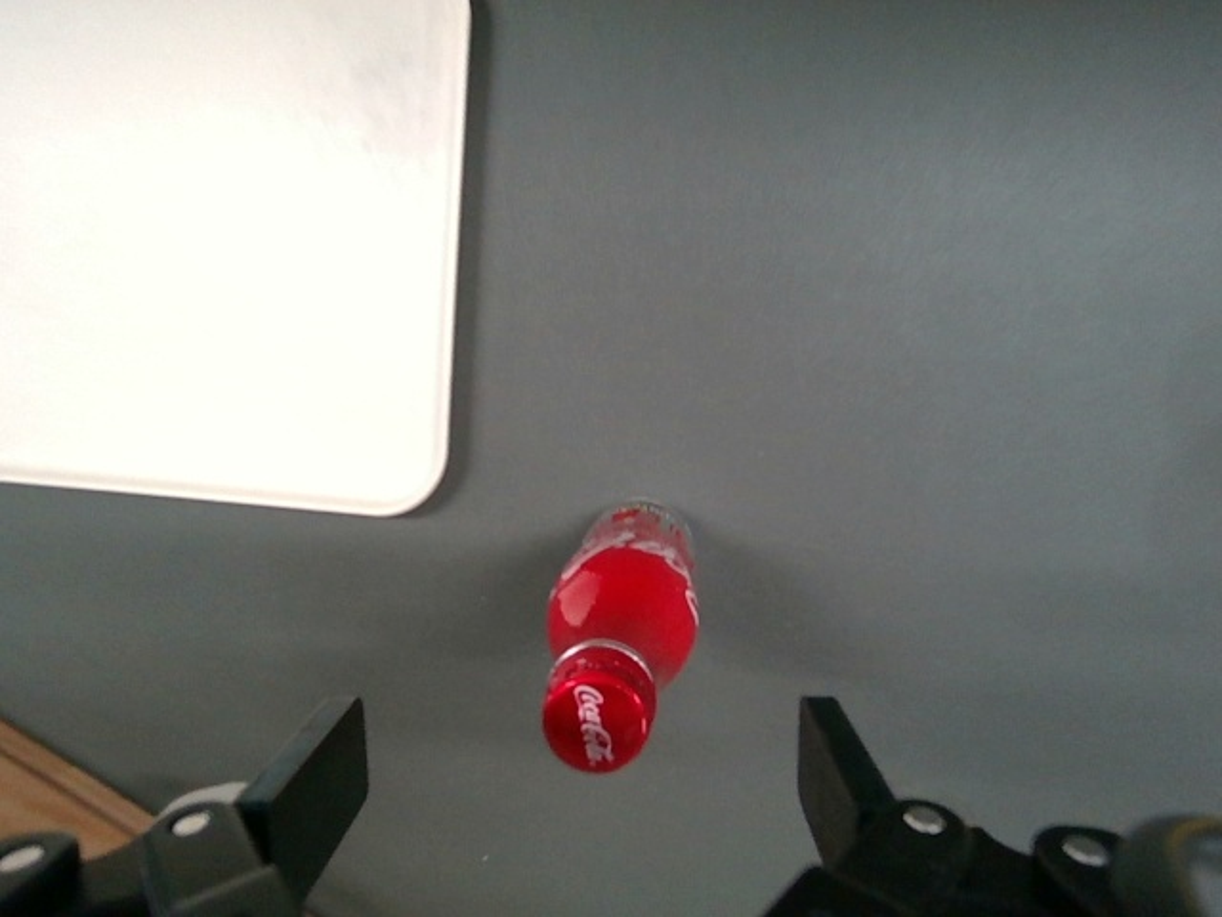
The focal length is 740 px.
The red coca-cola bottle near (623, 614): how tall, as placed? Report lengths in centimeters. It stands 17.5cm high.
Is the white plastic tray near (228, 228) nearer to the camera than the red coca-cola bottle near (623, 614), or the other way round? The red coca-cola bottle, it seems.
